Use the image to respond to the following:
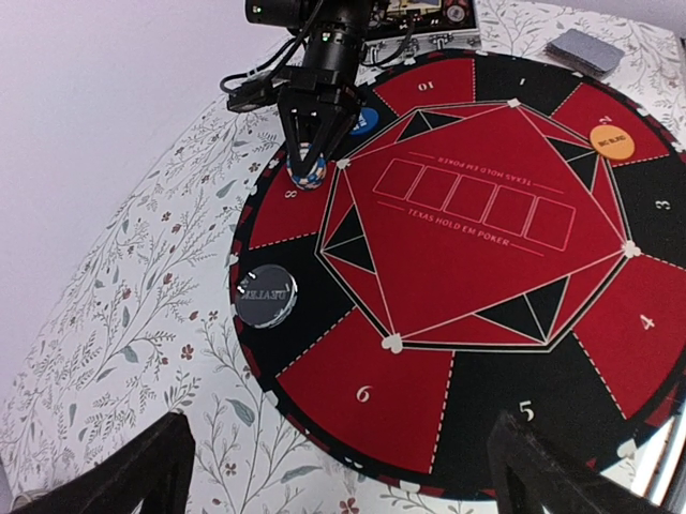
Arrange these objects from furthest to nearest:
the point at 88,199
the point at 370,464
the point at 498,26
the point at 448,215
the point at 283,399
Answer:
the point at 88,199
the point at 498,26
the point at 448,215
the point at 283,399
the point at 370,464

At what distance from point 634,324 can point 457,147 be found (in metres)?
0.232

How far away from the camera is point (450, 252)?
287mm

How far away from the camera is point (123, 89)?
1.510 feet

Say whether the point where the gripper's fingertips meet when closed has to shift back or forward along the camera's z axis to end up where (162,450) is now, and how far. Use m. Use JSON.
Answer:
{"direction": "back", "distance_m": 0.018}

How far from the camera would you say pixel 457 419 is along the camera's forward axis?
8.69 inches

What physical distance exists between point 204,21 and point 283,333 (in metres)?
0.548

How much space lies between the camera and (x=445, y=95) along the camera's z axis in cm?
38.9

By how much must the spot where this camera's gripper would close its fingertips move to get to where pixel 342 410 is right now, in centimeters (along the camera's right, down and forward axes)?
(0.1, 6.4, 15.7)

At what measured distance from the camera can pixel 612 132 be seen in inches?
11.11

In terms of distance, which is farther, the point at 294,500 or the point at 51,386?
the point at 51,386

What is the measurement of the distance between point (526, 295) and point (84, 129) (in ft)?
1.945

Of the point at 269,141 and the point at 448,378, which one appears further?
the point at 269,141

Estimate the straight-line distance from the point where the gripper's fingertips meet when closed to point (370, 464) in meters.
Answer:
0.162

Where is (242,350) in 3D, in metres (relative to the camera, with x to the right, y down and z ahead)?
(-0.085, 0.086, 0.306)

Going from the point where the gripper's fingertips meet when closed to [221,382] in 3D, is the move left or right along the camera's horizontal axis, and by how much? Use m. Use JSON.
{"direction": "left", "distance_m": 0.105}

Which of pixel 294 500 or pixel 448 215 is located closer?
pixel 294 500

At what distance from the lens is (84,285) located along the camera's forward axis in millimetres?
456

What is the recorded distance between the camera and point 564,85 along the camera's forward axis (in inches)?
13.33

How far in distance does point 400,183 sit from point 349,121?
81 mm

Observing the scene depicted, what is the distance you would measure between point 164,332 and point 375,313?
228mm

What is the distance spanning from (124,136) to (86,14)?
0.683 ft

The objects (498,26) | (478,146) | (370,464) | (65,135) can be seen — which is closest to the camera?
(370,464)

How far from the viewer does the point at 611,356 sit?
7.87 inches

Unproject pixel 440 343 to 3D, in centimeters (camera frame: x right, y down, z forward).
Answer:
(7.2, 6.6, 25.3)

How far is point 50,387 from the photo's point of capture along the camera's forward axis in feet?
1.236

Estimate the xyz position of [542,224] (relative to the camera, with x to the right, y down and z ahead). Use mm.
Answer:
(167, -23, 270)
